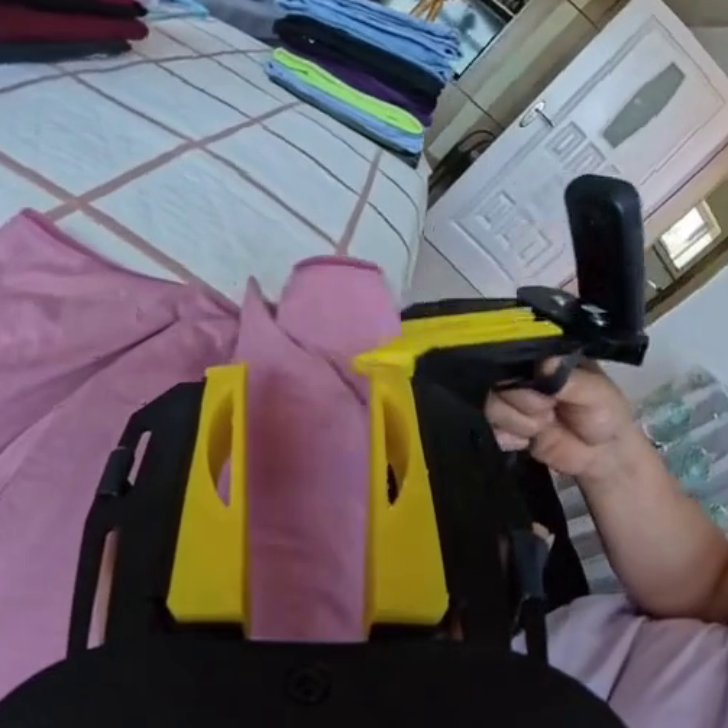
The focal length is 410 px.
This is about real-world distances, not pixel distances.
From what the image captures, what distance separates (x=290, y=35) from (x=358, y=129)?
0.847 ft

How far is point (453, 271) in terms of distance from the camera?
2.646m

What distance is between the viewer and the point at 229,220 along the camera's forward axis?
0.341m

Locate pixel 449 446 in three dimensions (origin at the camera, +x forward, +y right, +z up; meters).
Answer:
(0.095, 0.021, -0.019)

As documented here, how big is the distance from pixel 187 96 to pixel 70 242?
39.7 cm

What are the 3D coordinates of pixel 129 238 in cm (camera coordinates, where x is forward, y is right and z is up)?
(25.5, -16.7, 9.4)

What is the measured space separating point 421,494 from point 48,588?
0.509ft

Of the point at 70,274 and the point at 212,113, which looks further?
the point at 212,113

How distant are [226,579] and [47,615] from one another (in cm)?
12.8

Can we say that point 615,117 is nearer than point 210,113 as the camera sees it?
No

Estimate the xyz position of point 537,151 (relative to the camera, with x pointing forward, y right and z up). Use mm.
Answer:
(2110, 1047, 1214)

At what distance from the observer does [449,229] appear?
2530 mm

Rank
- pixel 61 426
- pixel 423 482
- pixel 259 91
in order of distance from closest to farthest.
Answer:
pixel 423 482 → pixel 61 426 → pixel 259 91

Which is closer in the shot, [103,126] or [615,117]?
[103,126]

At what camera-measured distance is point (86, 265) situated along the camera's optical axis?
219 mm

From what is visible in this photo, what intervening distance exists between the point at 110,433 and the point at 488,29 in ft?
13.159

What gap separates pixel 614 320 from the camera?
22.0cm

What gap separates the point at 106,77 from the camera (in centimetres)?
38.1

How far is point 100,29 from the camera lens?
354 mm

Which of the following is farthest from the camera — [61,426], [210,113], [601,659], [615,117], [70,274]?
[615,117]

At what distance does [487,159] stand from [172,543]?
8.521 ft

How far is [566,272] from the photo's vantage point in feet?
8.171

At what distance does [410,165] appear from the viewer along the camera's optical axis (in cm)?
91.3
